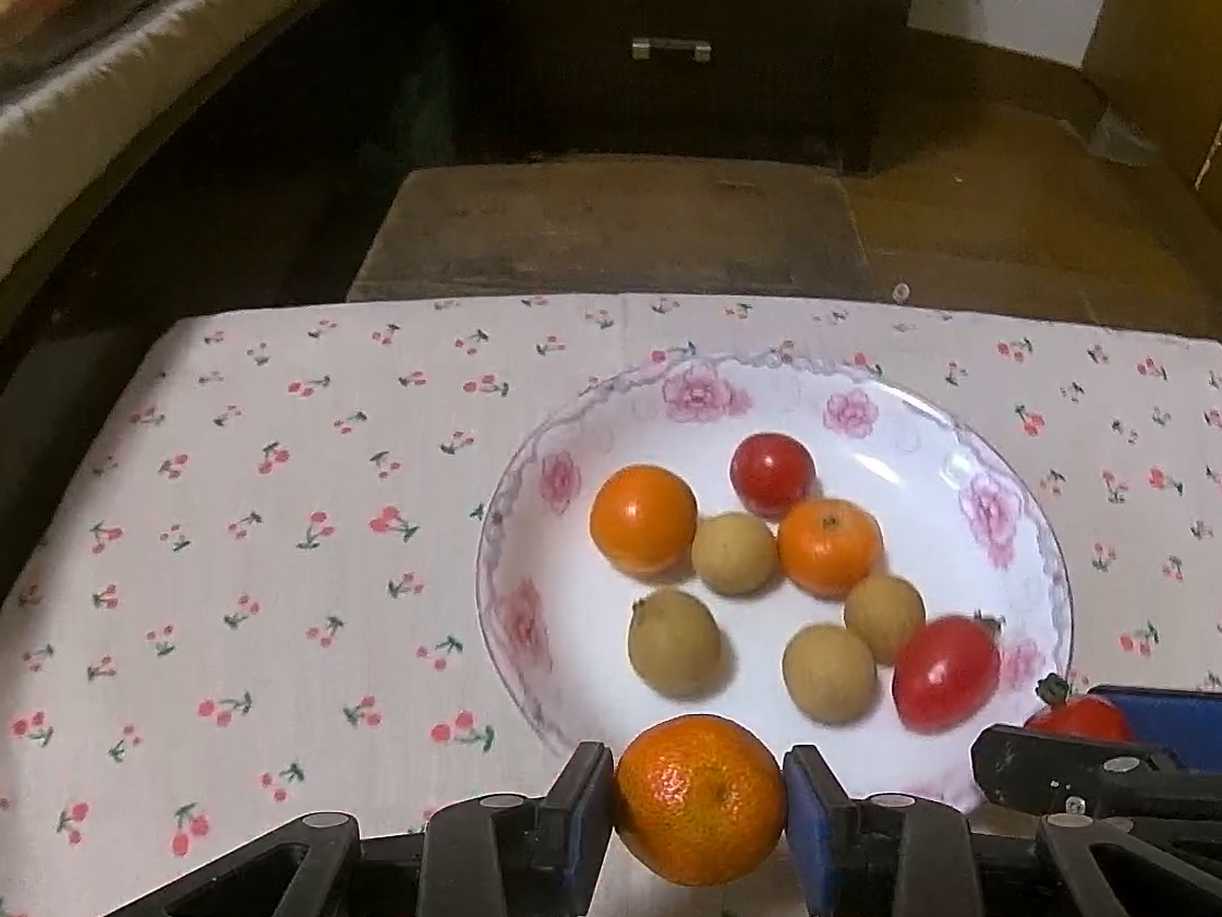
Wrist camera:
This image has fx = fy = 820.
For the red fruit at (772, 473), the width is 1.1 inches.
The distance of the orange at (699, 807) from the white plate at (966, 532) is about 7.0 inches.
